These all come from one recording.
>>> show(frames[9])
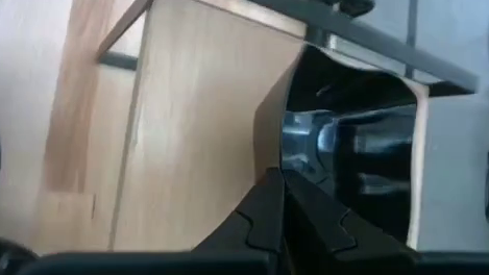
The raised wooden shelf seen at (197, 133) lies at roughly 15.1 centimetres from the camera.
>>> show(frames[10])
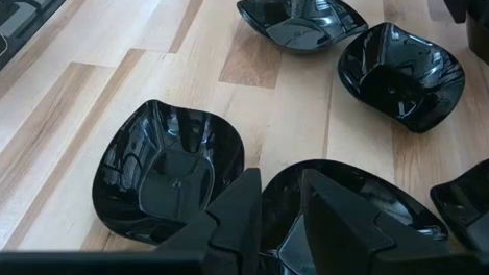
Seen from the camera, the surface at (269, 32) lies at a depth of 28.7 centimetres.
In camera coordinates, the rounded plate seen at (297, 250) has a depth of 17.8 centimetres.
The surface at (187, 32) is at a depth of 30.5 centimetres.
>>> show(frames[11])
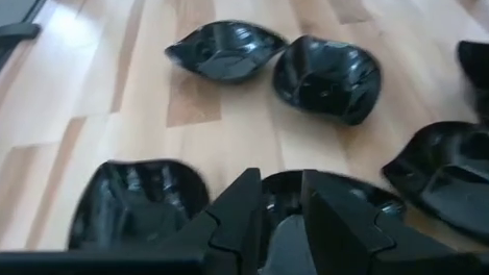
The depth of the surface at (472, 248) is 19.6 centimetres.
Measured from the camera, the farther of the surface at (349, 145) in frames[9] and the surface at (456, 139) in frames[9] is the surface at (456, 139) in frames[9].
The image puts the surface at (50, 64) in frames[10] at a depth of 28.0 centimetres.
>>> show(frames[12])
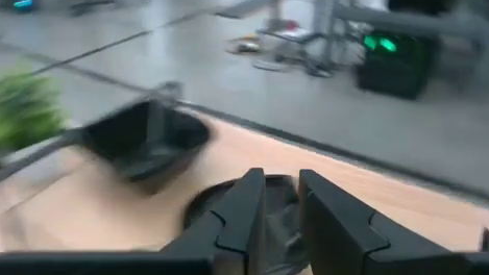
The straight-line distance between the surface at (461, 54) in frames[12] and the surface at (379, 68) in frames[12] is 133.1 centimetres.
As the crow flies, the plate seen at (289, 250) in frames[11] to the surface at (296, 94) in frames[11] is 13.2 centimetres.
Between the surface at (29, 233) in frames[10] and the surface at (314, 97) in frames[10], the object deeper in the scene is the surface at (314, 97) in frames[10].
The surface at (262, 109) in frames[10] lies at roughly 25.1 centimetres from the camera.
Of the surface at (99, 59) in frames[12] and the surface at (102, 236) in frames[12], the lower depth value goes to the surface at (102, 236) in frames[12].
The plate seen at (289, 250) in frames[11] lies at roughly 19.1 centimetres from the camera.
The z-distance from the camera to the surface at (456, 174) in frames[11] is 21.8 centimetres.
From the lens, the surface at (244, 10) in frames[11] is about 39.0 centimetres away.
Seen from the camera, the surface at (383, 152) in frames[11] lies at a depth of 24.4 centimetres.
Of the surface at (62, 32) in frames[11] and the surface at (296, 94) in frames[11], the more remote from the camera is the surface at (62, 32) in frames[11].
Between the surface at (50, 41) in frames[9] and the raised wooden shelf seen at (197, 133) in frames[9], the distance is 18.2 centimetres.
